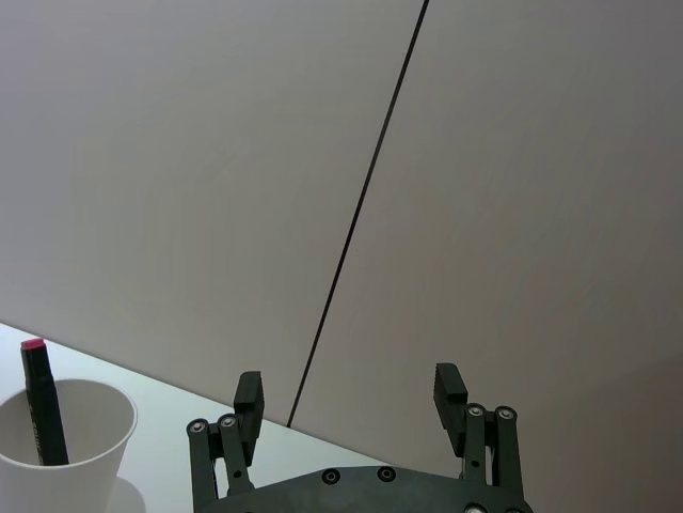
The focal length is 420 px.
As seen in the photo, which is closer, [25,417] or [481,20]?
[25,417]

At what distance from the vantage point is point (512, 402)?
458 mm

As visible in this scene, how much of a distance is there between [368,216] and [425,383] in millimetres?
198

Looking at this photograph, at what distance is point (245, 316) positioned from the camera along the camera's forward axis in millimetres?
481

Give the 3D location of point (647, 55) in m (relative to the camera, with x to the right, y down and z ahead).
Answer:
(0.261, -0.171, 0.352)

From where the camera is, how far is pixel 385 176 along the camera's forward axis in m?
0.41

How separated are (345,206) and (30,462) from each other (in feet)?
1.09

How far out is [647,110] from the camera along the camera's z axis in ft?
1.19

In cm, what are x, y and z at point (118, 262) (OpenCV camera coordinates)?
(-25.4, 0.7, 48.4)

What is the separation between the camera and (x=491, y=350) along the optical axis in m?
0.45

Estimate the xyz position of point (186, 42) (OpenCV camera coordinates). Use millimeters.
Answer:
(-149, -209, 407)

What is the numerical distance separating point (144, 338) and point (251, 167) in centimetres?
25.2

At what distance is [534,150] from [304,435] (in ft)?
1.33

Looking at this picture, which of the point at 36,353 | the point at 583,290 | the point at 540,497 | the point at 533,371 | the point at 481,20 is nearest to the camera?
the point at 36,353

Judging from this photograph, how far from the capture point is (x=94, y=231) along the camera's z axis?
477 mm

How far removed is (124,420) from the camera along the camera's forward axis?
32.1 cm

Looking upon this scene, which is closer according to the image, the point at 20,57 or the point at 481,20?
the point at 481,20

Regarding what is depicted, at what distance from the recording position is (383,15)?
0.38 metres

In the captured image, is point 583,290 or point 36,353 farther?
point 583,290

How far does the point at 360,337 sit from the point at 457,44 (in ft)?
1.00

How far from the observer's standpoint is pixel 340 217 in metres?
0.43

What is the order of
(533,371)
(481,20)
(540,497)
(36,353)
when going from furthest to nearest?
(540,497), (533,371), (481,20), (36,353)

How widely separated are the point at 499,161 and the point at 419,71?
0.369 feet
